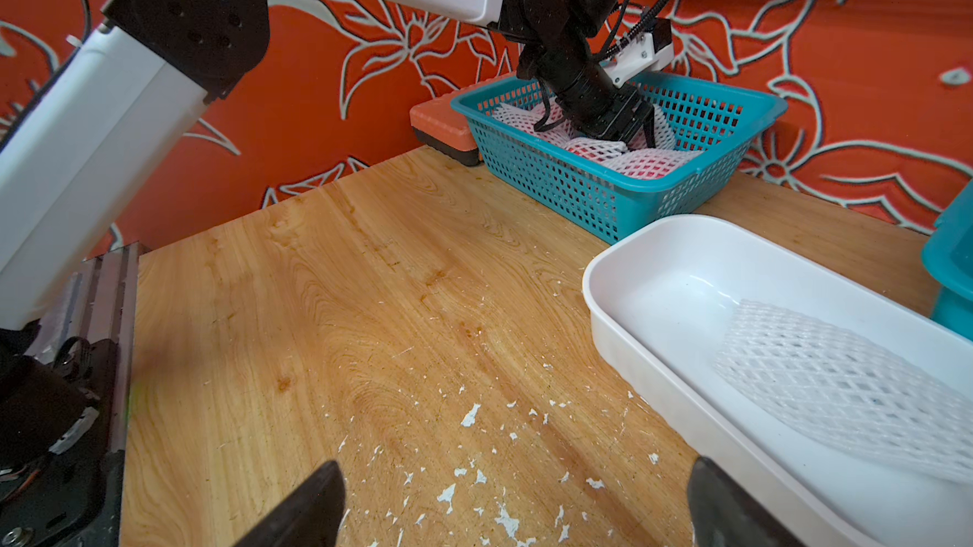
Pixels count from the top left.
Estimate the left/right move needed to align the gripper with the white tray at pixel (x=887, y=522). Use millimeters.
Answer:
221 millimeters right.
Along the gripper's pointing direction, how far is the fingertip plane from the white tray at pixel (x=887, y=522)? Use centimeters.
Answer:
The white tray at pixel (x=887, y=522) is 7.4 centimeters ahead.
